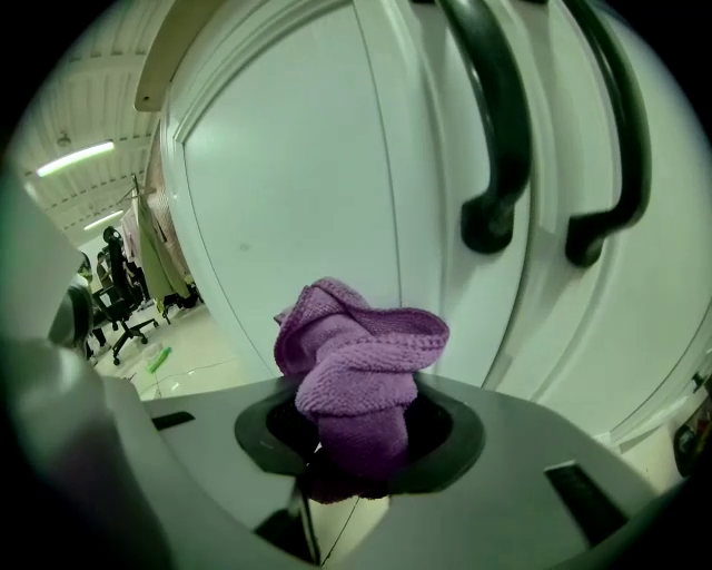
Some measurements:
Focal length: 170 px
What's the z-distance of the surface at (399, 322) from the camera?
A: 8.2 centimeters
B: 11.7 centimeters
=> A
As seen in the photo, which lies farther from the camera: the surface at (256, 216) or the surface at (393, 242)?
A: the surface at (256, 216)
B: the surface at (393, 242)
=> A
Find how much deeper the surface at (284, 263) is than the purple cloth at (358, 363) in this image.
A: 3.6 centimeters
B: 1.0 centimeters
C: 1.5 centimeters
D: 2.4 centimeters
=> A
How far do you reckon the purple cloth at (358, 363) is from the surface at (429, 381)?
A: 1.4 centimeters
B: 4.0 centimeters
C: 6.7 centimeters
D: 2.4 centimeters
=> B
